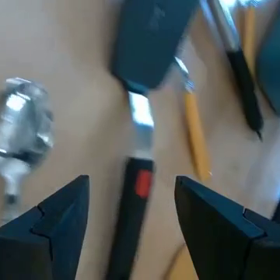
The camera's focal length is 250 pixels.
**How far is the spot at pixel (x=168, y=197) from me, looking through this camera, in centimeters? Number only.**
25.0

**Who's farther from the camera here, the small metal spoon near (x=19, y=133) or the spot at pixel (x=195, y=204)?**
small metal spoon near (x=19, y=133)

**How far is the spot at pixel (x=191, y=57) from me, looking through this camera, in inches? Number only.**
10.5

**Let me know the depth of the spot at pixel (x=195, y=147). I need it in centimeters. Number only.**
26.4

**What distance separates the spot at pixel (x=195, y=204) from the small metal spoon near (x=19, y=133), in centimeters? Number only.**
11.6

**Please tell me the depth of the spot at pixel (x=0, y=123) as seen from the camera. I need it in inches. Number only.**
5.9

